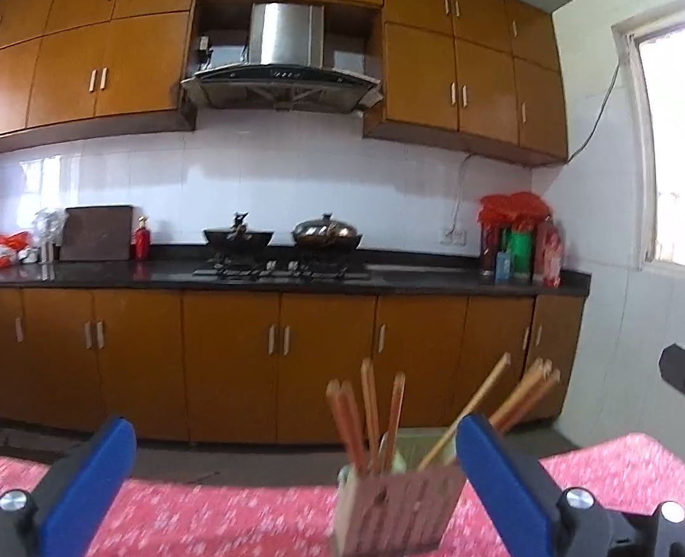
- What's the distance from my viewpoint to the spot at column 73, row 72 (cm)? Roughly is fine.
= 134
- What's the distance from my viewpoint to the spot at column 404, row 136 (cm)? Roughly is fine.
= 194
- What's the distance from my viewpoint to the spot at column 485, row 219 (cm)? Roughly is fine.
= 211
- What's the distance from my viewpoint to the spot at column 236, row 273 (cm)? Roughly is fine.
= 155
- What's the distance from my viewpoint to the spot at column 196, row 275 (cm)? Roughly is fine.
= 150
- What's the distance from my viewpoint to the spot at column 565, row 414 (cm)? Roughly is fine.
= 184
